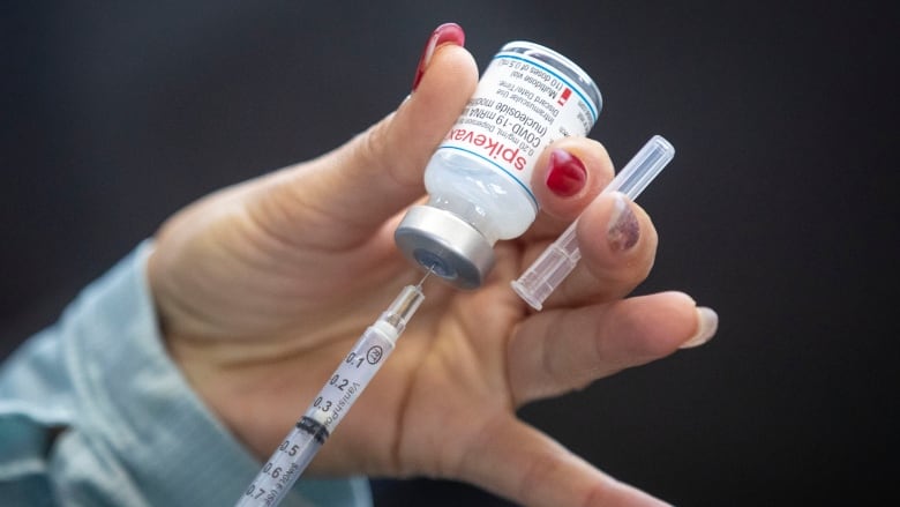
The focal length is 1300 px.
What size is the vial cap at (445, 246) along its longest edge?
Approximately 19 mm.
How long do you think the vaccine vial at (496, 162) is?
47 mm end to end.
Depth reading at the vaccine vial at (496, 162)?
Roughly 239 mm from the viewpoint.
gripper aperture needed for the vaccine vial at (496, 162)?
Around 21 mm across.
